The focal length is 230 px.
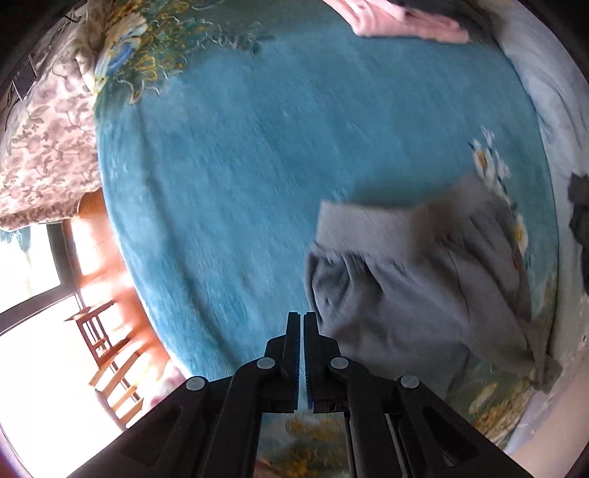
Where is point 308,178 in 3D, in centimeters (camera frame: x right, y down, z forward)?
(1.2, -8.2, 23.3)

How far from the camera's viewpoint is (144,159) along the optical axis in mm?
223

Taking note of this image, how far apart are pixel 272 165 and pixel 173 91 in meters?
0.182

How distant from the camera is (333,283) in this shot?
0.779 ft

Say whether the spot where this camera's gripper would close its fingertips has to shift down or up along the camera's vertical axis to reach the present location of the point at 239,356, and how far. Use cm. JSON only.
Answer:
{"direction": "down", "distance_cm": 9.7}

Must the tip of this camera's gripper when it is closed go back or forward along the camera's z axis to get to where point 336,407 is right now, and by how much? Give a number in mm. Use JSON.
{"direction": "back", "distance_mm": 64}

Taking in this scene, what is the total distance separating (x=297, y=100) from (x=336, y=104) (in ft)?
0.146

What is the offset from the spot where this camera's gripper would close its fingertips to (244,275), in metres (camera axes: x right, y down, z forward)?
(-0.059, -0.011, 0.120)

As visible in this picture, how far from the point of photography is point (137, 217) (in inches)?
9.32

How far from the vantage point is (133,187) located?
23.1 centimetres

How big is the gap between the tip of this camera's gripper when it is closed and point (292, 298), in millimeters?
127

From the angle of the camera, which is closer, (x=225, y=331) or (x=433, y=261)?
(x=433, y=261)

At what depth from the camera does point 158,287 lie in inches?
9.80

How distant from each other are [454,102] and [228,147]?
31.9 cm

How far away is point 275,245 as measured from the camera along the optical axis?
0.245 metres

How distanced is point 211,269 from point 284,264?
0.277ft

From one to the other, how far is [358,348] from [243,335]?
5.45 inches

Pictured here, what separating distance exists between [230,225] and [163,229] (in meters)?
0.088

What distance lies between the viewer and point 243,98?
0.701 feet

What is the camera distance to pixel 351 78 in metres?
0.209

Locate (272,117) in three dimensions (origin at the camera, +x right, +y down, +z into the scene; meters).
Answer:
(-0.027, -0.154, 0.219)

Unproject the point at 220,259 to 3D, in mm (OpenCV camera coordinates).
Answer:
(-87, 5, 247)

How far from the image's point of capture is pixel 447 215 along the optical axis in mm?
218
